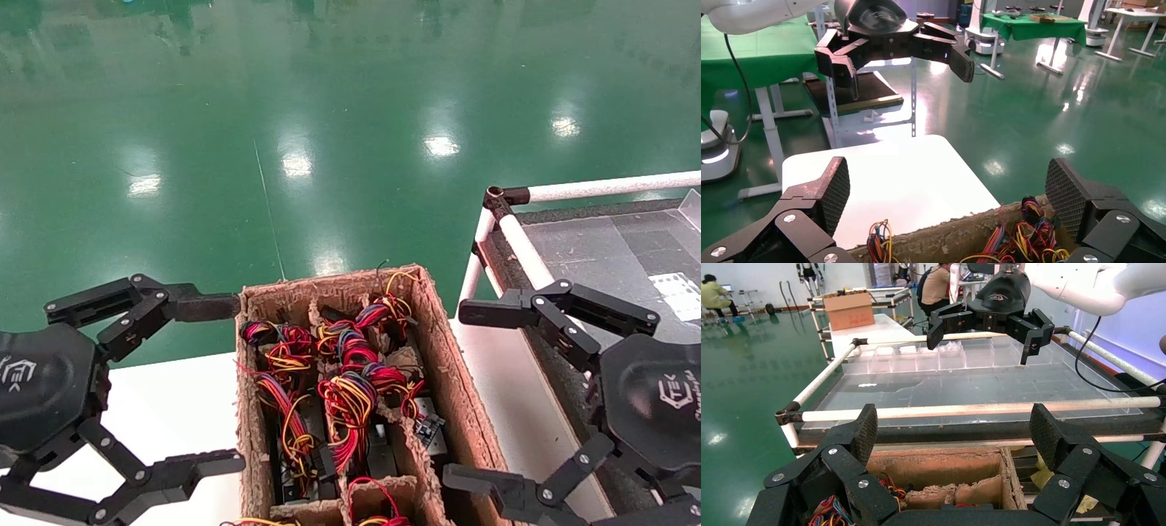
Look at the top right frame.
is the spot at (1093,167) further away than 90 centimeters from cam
Yes.
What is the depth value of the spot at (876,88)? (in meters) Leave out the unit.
1.936
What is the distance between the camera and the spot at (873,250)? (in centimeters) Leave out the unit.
38.8
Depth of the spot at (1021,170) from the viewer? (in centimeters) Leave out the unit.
202.5
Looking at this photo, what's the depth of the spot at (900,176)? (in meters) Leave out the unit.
0.864
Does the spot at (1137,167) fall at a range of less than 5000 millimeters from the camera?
Yes.
